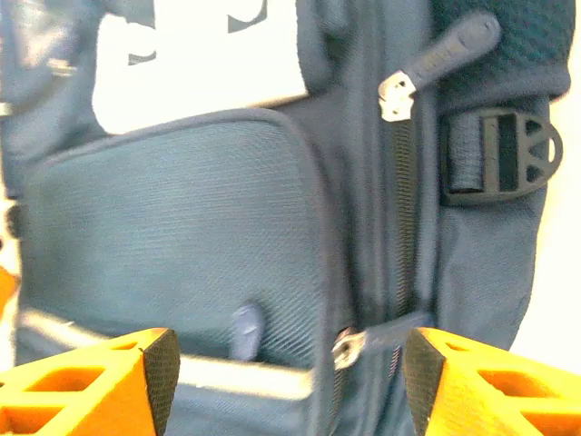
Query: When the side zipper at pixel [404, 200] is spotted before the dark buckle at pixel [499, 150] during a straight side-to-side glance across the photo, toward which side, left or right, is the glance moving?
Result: right
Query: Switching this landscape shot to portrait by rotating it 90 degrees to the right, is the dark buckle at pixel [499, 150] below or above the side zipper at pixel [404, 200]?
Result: below
